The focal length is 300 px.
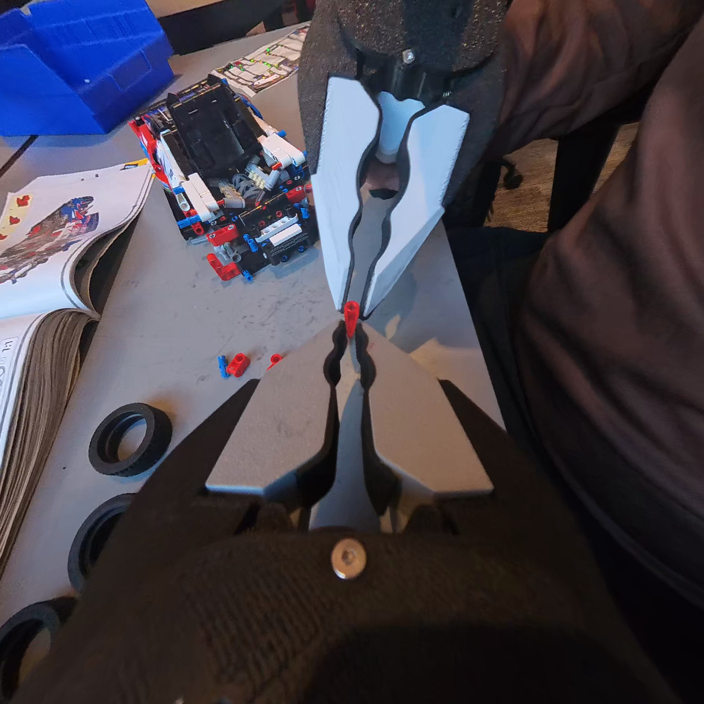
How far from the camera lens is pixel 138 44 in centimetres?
49.3

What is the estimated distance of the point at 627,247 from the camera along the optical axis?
0.538 feet

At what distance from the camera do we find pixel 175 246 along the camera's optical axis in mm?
282

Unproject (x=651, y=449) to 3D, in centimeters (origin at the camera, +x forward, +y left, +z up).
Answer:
(15.3, -15.6, -5.1)

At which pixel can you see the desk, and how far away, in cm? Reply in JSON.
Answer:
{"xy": [171, 323], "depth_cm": 23.4}

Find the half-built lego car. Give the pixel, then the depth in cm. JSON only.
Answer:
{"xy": [229, 183], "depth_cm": 26.3}

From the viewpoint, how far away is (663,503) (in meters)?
0.157

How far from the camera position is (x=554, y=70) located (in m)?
0.216

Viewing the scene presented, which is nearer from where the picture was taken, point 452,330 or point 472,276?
point 452,330

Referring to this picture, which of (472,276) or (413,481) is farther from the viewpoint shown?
(472,276)

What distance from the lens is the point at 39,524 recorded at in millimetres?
173

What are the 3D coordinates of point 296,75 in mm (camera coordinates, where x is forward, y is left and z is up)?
(429, 81, 402)

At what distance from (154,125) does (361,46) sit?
24.7 centimetres

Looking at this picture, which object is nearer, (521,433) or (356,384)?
(356,384)

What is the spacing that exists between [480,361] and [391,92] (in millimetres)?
148

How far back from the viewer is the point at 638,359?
15.3 cm

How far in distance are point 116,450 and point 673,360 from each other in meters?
0.310

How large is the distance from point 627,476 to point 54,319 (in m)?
0.388

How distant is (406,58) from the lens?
0.414 ft
